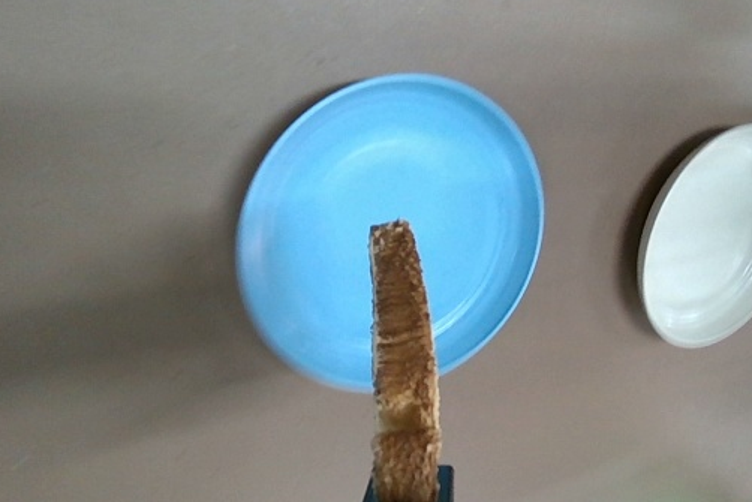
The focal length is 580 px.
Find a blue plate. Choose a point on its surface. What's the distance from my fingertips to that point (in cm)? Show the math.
Where the fingertips would meet: at (413, 500), depth ≈ 16.4 cm
Blue plate: at (417, 147), depth ≈ 35.9 cm
Ahead = object depth - fingertip depth = 35.9 - 16.4 = 19.5 cm
Right of the fingertips ≈ -1.0 cm
Down from the fingertips ≈ -14.4 cm
Straight-line distance = √(ahead² + right² + down²) = √(19.5² + (-1.0)² + (-14.4)²) = 24.3 cm
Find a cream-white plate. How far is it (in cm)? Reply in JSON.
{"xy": [722, 228], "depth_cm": 52.7}
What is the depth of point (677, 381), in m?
0.588
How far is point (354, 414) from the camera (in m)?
0.415
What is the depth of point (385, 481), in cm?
13.1
